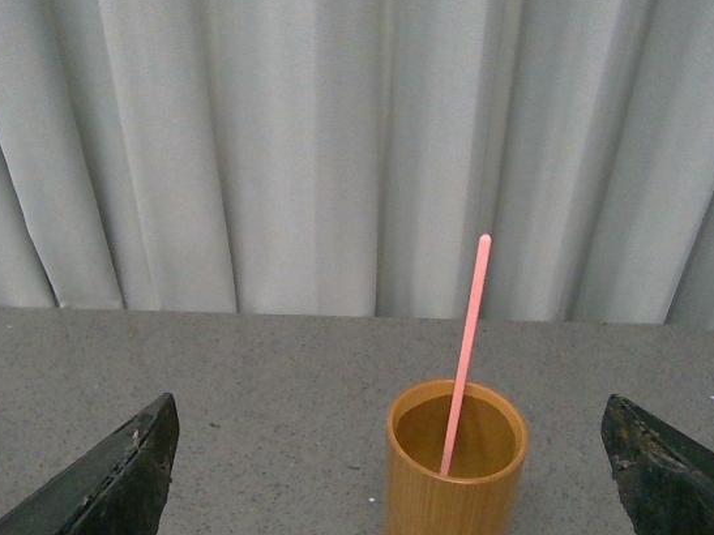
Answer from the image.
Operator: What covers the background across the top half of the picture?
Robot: A pale grey curtain
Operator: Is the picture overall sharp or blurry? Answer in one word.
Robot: Sharp
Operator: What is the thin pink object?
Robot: It is a slender stick with a rounded tip, like a chopstick.
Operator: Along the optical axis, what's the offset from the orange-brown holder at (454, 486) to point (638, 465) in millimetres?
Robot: -179
